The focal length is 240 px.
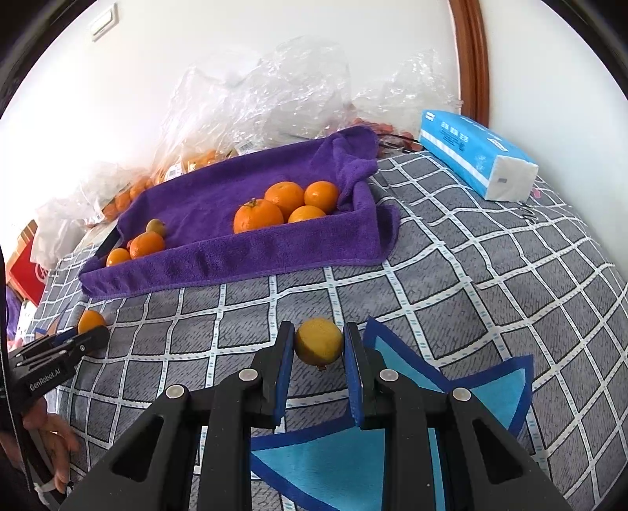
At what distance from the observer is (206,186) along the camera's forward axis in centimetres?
32.0

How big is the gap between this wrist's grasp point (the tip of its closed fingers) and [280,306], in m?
0.042

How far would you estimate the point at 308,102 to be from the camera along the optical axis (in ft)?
0.946

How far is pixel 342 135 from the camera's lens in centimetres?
30.6

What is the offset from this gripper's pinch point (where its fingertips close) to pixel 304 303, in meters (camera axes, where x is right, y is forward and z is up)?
(-0.010, 0.029, 0.013)

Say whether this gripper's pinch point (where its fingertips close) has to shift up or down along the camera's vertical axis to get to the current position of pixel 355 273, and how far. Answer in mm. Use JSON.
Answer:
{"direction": "up", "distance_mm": 32}

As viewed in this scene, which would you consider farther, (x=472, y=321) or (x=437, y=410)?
(x=472, y=321)

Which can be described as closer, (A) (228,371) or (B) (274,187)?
(A) (228,371)

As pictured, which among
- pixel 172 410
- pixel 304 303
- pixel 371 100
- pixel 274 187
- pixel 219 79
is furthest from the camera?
pixel 371 100

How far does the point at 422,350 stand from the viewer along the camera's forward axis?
0.119 meters

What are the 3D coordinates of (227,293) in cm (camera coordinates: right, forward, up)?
(-7.1, 17.9, -2.0)

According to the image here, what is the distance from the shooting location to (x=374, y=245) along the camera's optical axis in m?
0.165

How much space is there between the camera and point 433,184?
8.92 inches

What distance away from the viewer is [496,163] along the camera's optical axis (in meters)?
0.167

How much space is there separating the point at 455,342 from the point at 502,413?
0.168 feet

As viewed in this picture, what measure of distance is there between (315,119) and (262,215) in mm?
233

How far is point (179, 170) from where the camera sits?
1.209 ft

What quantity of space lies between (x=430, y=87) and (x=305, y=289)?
41.2 centimetres

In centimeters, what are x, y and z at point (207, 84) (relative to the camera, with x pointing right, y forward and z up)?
(-19.2, 29.5, 31.7)

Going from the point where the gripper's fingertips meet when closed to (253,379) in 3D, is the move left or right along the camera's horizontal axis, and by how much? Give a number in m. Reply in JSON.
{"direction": "left", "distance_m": 0.023}

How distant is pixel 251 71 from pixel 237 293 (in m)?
0.438

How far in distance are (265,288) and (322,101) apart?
10.97 inches

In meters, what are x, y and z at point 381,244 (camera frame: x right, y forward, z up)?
(0.046, 0.171, 0.017)

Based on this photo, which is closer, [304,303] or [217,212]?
[304,303]

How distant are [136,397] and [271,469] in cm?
11.1

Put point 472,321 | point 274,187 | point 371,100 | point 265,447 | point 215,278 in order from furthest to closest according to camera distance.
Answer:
point 371,100 > point 274,187 > point 215,278 > point 472,321 > point 265,447

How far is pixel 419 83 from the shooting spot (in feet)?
1.006
